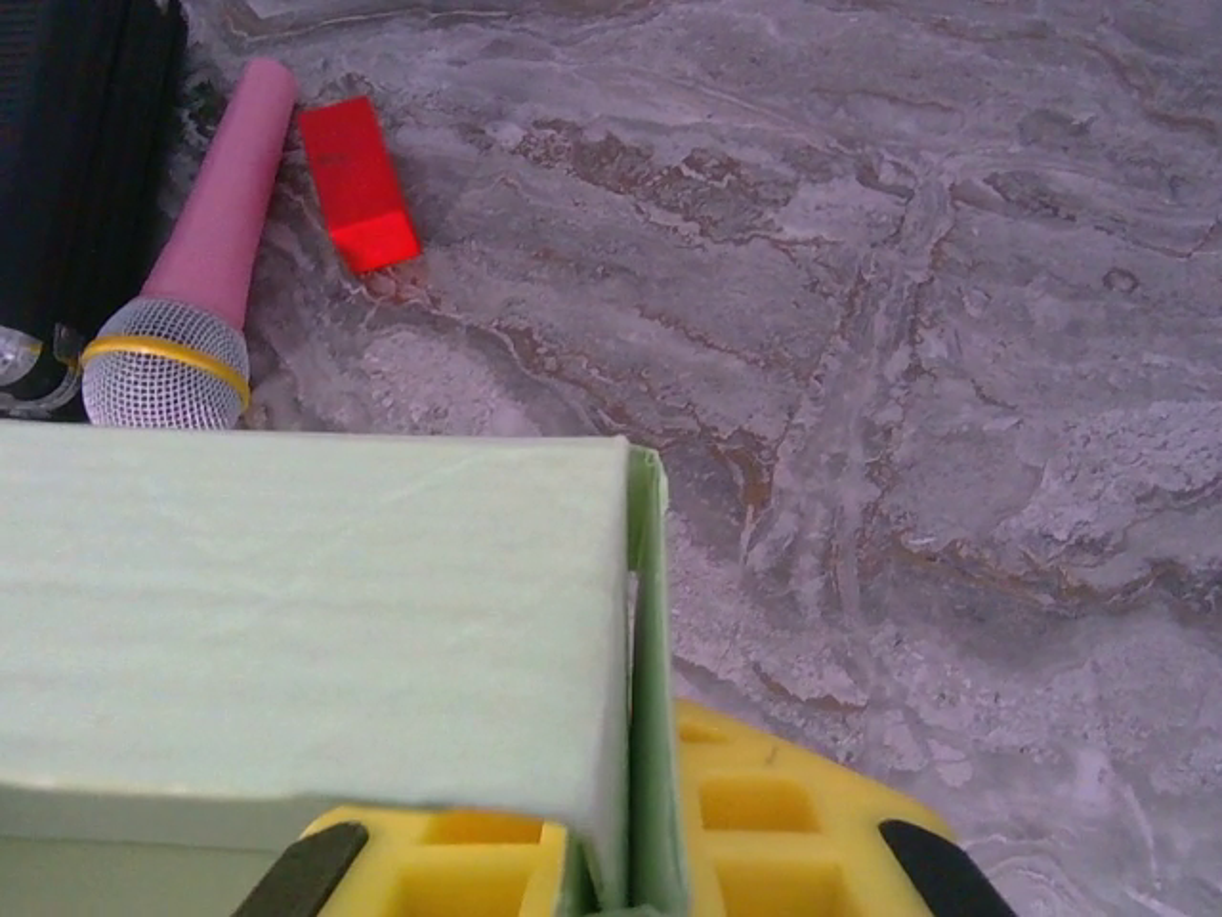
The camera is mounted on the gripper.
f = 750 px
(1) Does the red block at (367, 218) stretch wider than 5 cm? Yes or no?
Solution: no
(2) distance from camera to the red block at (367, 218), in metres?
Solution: around 0.280 m
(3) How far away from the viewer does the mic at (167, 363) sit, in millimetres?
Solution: around 243 mm
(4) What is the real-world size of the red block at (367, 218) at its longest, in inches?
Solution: around 2.6 in
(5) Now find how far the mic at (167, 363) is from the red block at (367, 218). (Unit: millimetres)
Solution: around 88 mm
